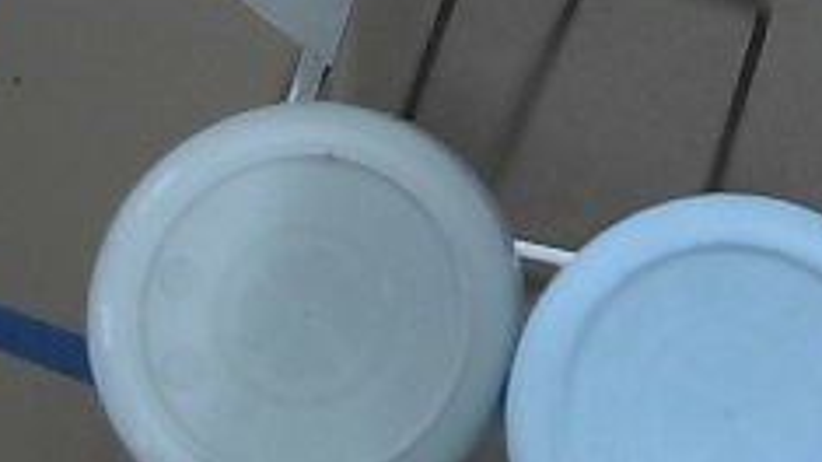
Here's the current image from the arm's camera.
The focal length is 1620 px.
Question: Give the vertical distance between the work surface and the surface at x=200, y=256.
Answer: approx. 16.1 cm

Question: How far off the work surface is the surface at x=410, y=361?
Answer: approx. 15.4 cm

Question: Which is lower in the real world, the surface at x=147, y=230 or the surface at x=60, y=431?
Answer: the surface at x=60, y=431

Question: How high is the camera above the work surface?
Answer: approx. 36.8 cm

